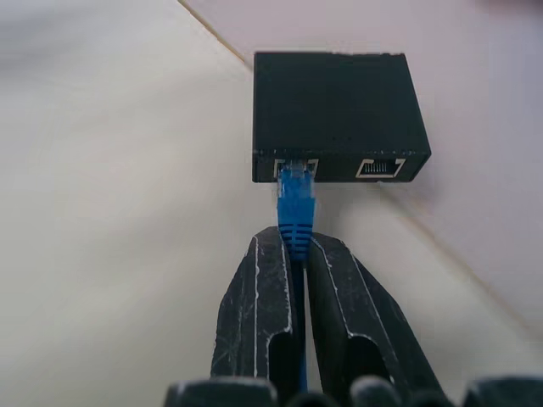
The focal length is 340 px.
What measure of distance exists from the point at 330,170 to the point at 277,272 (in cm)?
4.8

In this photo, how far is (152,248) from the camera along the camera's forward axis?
12.2cm

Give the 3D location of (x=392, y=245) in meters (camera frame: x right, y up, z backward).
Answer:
(0.048, -0.016, -0.128)

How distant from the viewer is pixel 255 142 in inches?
3.95

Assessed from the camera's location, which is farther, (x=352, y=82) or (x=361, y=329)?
(x=352, y=82)

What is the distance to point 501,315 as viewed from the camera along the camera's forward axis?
0.118 m

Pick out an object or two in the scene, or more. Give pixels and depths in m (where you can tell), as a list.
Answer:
- box (334, 102): 0.107 m
- cable (294, 204)

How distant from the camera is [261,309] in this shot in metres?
0.062

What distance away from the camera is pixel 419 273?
12.3cm

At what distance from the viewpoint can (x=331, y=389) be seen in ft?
0.211

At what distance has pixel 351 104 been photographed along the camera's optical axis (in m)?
0.107

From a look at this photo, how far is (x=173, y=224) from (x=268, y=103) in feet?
0.189

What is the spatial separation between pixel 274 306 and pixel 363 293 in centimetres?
1.9

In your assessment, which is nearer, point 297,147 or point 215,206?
point 297,147

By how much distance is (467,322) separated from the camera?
0.379 feet

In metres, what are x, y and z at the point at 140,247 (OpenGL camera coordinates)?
(-0.046, -0.016, -0.122)

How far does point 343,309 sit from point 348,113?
6.6cm
